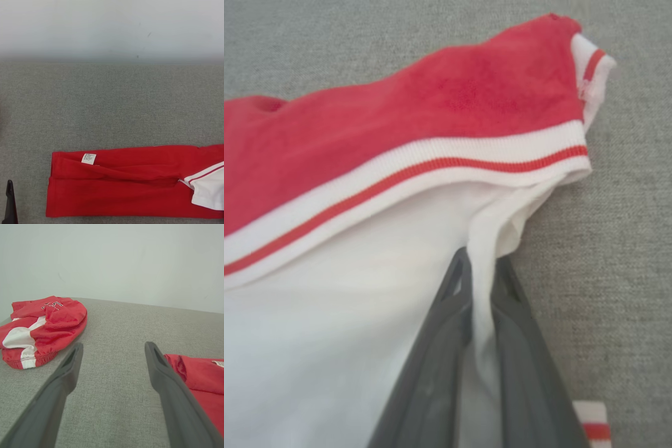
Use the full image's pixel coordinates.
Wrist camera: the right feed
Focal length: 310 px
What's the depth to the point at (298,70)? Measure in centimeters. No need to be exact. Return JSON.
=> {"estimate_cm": 16}
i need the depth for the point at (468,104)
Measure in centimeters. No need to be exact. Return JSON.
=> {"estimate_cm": 11}
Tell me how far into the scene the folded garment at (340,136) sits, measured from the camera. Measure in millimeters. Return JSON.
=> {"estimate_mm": 113}
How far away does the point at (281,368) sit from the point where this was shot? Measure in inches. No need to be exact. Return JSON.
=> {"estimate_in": 4}
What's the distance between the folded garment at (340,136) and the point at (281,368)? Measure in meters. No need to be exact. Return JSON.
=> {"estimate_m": 0.08}
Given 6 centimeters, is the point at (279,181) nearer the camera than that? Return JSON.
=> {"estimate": false}
